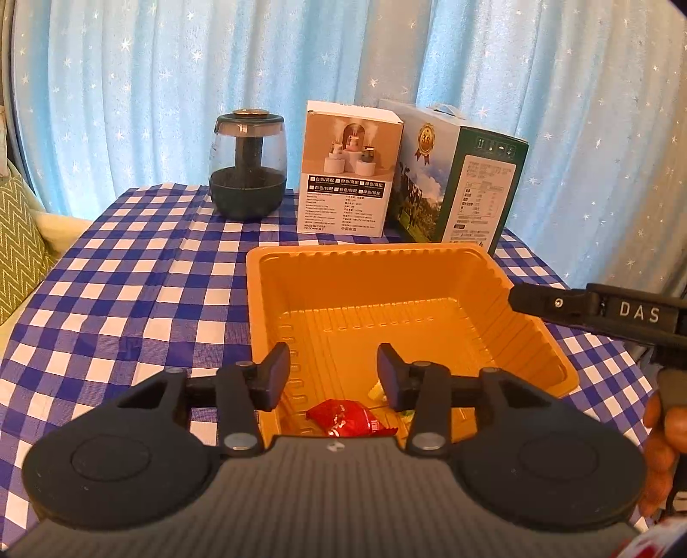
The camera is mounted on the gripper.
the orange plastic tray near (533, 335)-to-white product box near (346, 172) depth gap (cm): 16.4
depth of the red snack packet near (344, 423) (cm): 20.3
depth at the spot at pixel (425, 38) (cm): 49.6
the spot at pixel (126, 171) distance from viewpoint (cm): 76.9
